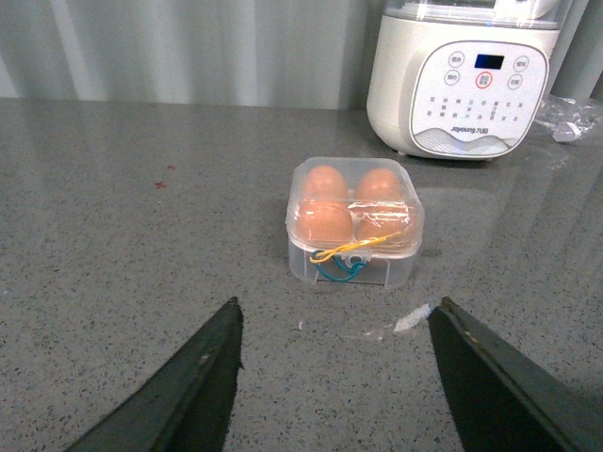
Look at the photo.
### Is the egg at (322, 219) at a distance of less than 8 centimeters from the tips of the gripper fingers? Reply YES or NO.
NO

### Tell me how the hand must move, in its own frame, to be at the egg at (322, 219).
right by 0.6 centimeters / down by 5.4 centimeters / forward by 15.2 centimeters

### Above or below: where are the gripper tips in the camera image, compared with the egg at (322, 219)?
below

